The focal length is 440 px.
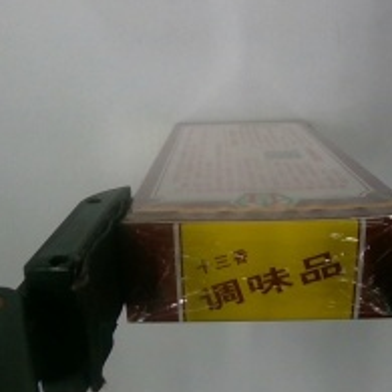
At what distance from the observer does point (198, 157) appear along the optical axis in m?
0.130

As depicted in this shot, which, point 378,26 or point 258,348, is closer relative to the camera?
point 378,26

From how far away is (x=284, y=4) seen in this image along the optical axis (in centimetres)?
18.0

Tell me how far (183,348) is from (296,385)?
65 mm

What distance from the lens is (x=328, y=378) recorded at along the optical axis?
0.232 m

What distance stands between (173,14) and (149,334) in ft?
0.513

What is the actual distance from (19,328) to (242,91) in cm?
15.0

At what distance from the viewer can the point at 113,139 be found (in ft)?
0.659

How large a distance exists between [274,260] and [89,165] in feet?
0.476

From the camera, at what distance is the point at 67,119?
200 mm

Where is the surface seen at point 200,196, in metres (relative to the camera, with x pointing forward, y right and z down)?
(0.088, 0.001, 0.000)

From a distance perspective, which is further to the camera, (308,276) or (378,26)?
(378,26)

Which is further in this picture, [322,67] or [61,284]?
[322,67]

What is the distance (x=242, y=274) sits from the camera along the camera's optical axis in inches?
3.07

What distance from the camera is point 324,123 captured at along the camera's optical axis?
0.193 meters

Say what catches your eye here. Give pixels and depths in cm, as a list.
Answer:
- seasoning box (264,226): 7.5 cm

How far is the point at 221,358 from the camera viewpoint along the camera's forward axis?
0.232 m

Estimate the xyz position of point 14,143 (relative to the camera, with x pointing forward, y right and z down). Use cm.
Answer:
(20.4, -8.3, -2.4)
